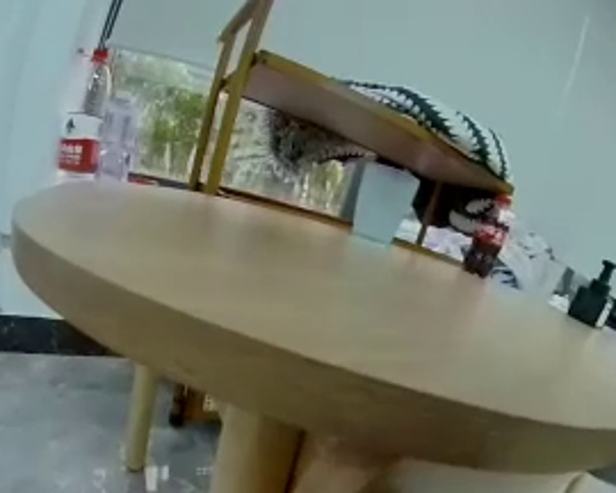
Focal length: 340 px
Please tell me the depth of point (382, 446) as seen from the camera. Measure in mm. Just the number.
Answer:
58
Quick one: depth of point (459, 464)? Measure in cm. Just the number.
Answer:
5.6
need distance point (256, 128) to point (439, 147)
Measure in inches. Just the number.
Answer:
23.8
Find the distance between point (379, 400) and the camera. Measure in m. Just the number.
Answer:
0.056
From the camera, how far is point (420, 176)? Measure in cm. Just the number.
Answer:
105.8
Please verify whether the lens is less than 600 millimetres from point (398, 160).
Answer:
nope
